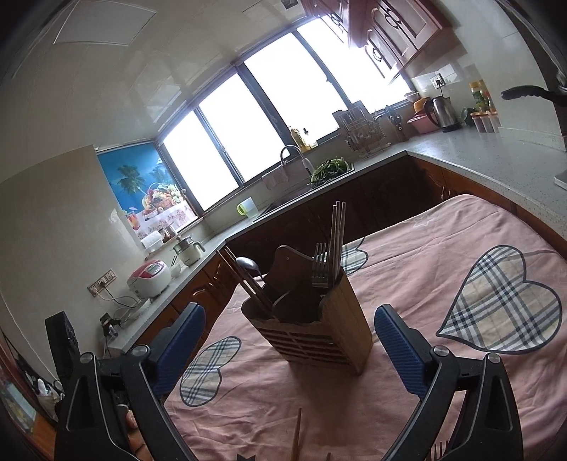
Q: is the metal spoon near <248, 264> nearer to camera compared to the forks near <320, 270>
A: no
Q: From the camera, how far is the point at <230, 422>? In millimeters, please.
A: about 256 millimeters
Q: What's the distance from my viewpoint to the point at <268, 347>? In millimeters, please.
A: about 389 millimeters
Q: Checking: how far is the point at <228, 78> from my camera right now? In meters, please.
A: about 1.702 meters
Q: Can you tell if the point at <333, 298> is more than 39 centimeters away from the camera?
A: no
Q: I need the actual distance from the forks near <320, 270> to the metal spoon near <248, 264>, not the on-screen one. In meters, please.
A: about 0.123 meters
